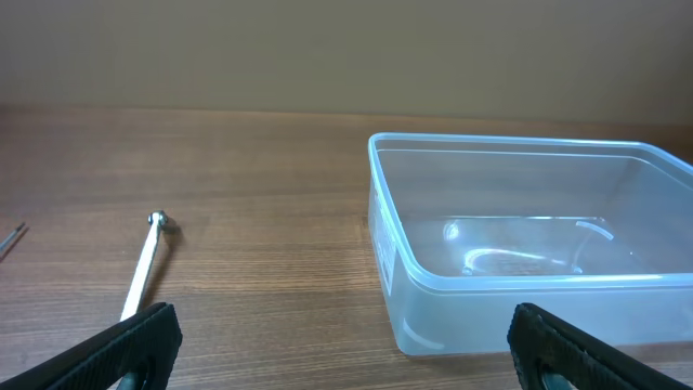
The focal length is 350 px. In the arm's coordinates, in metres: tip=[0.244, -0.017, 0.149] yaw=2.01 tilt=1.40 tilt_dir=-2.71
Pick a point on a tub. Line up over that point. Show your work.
Tub: at (455, 314)
Spot straight below the gripper: below the picture
Error right in the picture ≈ 0.076 m
Error up in the picture ≈ 0.076 m
Picture right, in the arm's axes = (cos(yaw), sin(yaw)) = (cos(2.01), sin(2.01)) = (-0.425, 0.905)
Picture up, in the arm's axes = (-sin(yaw), cos(yaw)) = (-0.905, -0.425)
Move = error right × picture right + error up × picture up = 0.076 × (-0.425, 0.905) + 0.076 × (-0.905, -0.425) = (-0.101, 0.036) m
Goal = tip + move = (0.244, -0.017) + (-0.101, 0.036) = (0.143, 0.019) m
Length of the move = √((-0.101)² + 0.036²) = 0.107 m
Already lined up (within 0.02 m)? 0.107 ≥ 0.02, so no
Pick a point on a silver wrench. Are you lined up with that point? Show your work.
Silver wrench: at (142, 275)
Spot straight below the gripper: below the picture
Error right in the picture ≈ -0.156 m
Error up in the picture ≈ 0.135 m
Picture right, in the arm's axes = (cos(yaw), sin(yaw)) = (cos(2.01), sin(2.01)) = (-0.425, 0.905)
Picture up, in the arm's axes = (-sin(yaw), cos(yaw)) = (-0.905, -0.425)
Move = error right × picture right + error up × picture up = -0.156 × (-0.425, 0.905) + 0.135 × (-0.905, -0.425) = (-0.056, -0.199) m
Goal = tip + move = (0.244, -0.017) + (-0.056, -0.199) = (0.188, -0.216) m
Length of the move = √((-0.056)² + (-0.199)²) = 0.207 m
Lined up (within 0.02 m)? 0.207 ≥ 0.02, so no
